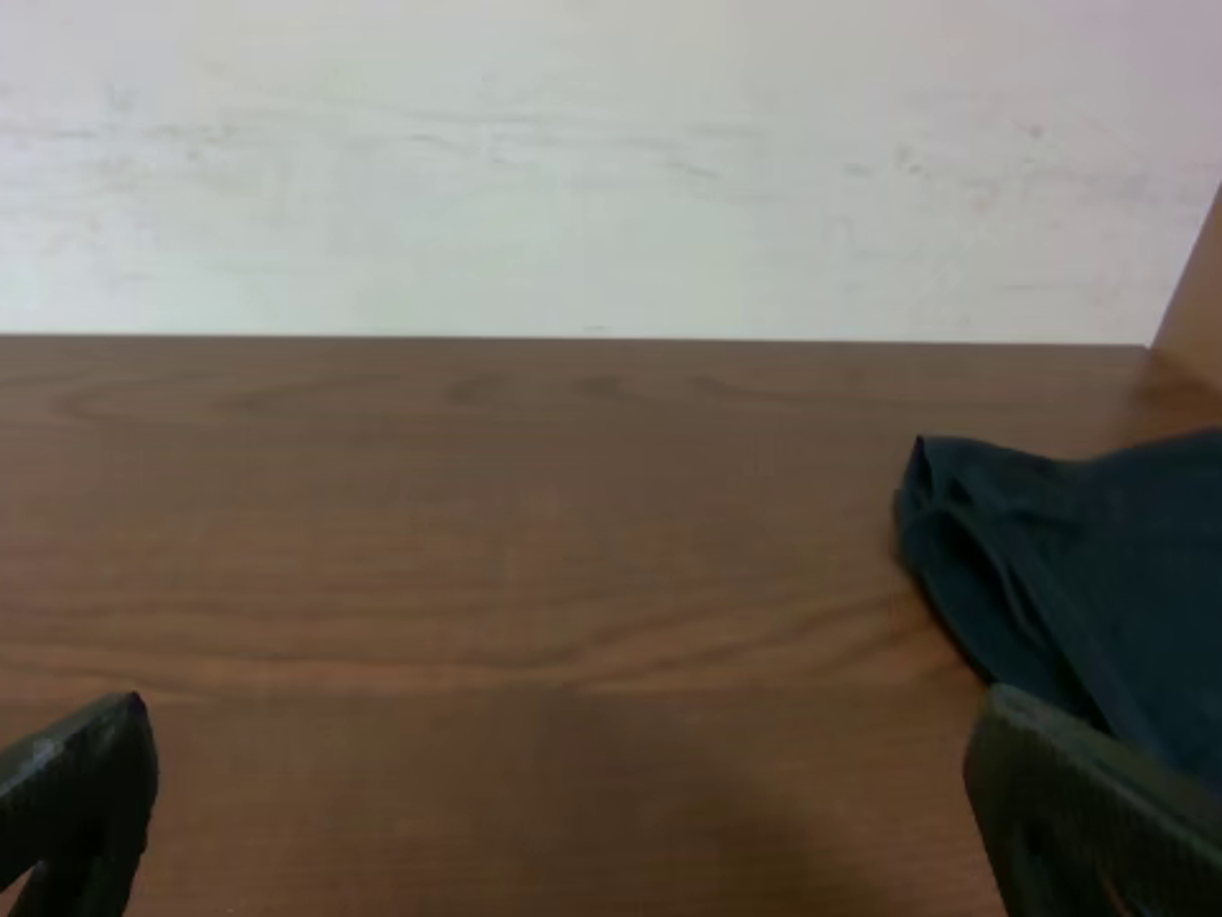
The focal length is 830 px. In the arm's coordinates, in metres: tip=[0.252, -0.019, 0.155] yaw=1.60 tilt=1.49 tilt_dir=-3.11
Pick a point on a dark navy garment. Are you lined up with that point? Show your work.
Dark navy garment: at (1149, 576)
Where the gripper would land, going straight down: below the image
Error right in the image: about 0.263 m
Error up in the image: about 0.224 m
Image right, in the arm's axes = (cos(yaw), sin(yaw)) = (cos(1.60), sin(1.60)) = (-0.029, 1.000)
Image up, in the arm's axes = (-sin(yaw), cos(yaw)) = (-1.000, -0.029)
Move = error right * image right + error up * image up = 0.263 * (-0.029, 1.000) + 0.224 * (-1.000, -0.029) = (-0.232, 0.257) m
Goal = tip + move = (0.252, -0.019) + (-0.232, 0.257) = (0.020, 0.238) m
Length of the move = sqrt((-0.232)^2 + 0.257^2) = 0.346 m
Lined up (within 0.02 m)? 0.346 >= 0.02, so no
